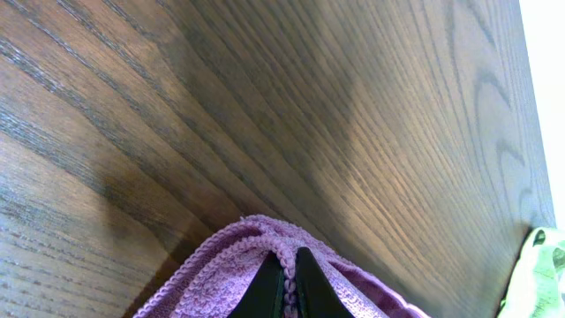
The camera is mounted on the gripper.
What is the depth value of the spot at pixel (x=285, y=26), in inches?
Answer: 5.1
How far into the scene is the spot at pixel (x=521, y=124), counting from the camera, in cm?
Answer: 33.9
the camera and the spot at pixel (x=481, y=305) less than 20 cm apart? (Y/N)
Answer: N
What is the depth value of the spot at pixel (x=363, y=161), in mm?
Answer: 178
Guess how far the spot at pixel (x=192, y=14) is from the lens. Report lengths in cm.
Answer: 10.6
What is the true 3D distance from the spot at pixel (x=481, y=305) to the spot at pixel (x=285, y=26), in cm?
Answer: 42.9
